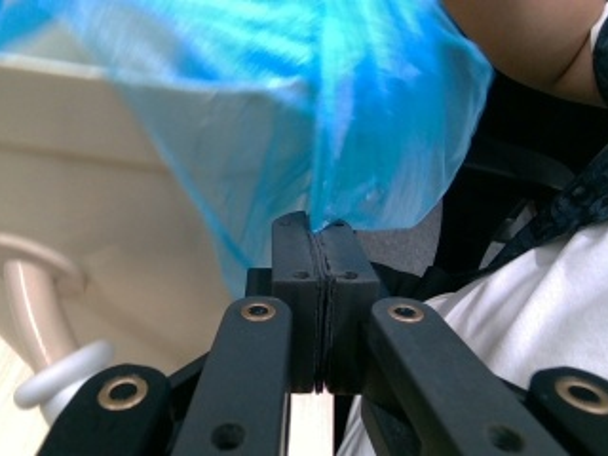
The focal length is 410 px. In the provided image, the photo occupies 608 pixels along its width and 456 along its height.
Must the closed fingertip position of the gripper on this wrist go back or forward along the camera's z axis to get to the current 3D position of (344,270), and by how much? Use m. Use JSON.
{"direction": "back", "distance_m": 0.029}

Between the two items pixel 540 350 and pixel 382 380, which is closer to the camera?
pixel 382 380

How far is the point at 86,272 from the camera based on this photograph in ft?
0.453

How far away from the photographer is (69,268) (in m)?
0.133

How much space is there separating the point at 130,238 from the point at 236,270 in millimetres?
35

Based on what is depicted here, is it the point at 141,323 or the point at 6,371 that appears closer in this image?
the point at 141,323

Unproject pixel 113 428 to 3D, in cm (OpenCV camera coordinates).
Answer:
(-2.5, 2.6, 5.1)

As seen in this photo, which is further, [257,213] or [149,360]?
[149,360]

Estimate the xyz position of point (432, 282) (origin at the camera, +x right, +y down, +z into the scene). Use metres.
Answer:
(0.154, 0.066, 0.511)

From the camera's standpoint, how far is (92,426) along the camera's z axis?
0.051 meters

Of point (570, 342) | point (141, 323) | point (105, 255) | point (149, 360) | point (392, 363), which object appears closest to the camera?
point (392, 363)

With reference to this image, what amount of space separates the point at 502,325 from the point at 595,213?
0.119m

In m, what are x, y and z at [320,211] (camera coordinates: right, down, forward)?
(0.004, -0.004, 0.106)

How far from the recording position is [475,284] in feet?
1.345

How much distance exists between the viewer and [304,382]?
8.6 cm

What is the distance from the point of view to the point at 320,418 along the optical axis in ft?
1.091

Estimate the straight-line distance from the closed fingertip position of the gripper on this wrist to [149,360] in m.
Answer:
0.123

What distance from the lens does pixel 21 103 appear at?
0.289 feet

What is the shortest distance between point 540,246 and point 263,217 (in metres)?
0.352

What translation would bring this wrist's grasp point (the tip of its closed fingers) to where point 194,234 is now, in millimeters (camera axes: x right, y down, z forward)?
(-34, -6, 6)

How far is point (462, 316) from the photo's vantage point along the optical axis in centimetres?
37.5

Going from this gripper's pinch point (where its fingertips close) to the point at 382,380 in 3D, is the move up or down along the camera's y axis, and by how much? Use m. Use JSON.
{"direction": "down", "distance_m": 0.020}

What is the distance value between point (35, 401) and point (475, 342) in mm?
334

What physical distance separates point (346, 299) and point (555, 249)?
0.353 meters

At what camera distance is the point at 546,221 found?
43.3 centimetres

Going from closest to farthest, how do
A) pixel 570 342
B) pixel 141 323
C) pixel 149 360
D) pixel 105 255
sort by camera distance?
1. pixel 105 255
2. pixel 141 323
3. pixel 149 360
4. pixel 570 342

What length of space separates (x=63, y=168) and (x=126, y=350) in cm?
10.9
